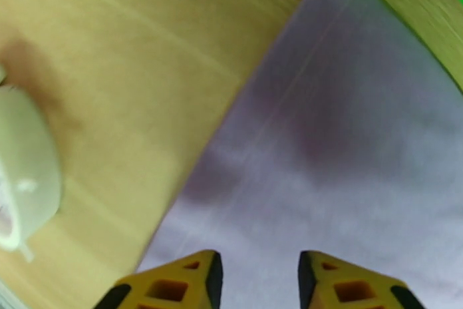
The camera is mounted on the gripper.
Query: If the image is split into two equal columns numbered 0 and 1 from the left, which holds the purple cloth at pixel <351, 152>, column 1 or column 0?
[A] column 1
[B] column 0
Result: A
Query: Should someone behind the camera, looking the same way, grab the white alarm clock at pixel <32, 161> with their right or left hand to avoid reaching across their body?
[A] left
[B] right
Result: A
